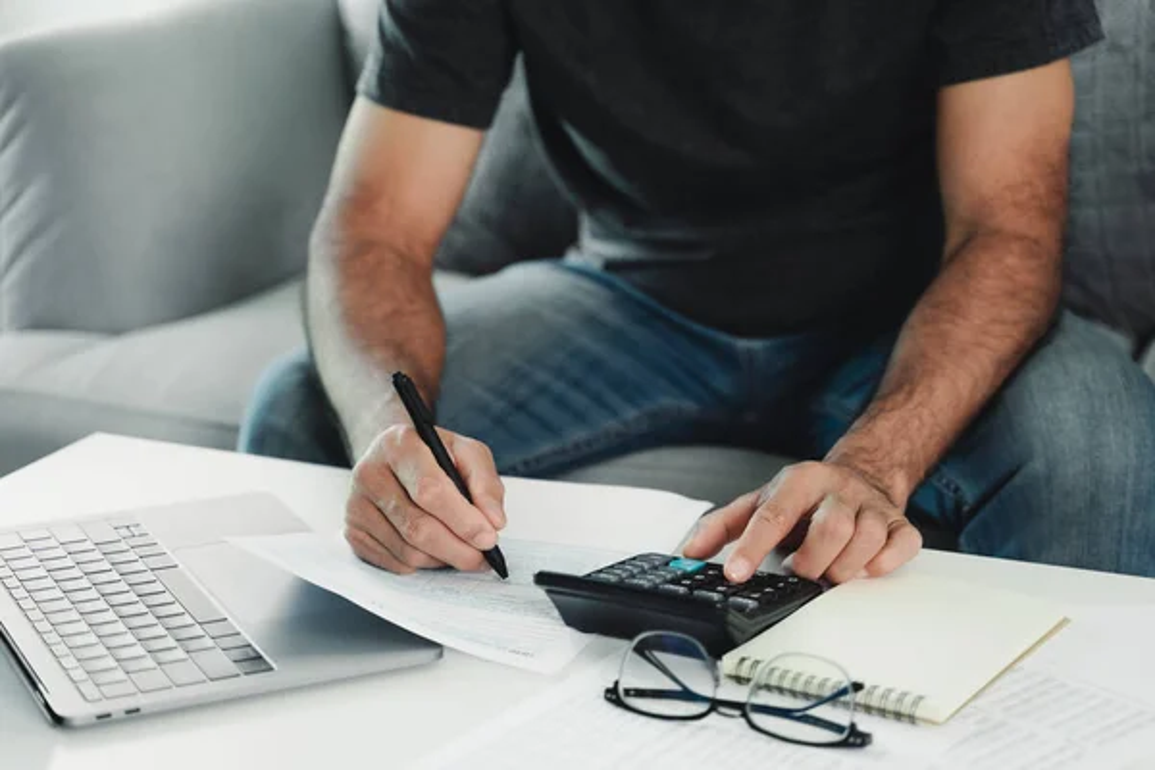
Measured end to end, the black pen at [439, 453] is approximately 0.13 m.
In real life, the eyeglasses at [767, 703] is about 0.13 m long.
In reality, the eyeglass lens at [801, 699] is 0.05 m wide.
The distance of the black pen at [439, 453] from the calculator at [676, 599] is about 0.21 m.
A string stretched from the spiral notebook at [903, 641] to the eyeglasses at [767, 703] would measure 0.09 m.
